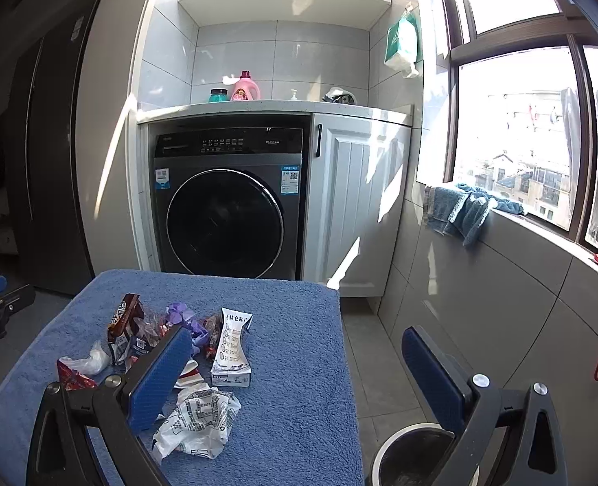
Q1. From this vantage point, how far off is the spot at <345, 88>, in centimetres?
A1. Approx. 134 centimetres

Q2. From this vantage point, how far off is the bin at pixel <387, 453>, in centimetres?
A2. Approx. 35 centimetres

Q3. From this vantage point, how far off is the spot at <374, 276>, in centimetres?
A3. Approx. 112 centimetres

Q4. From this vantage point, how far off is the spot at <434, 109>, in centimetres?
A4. Approx. 77 centimetres

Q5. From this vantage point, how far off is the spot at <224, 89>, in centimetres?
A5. Approx. 124 centimetres

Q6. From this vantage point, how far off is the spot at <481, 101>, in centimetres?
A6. Approx. 62 centimetres

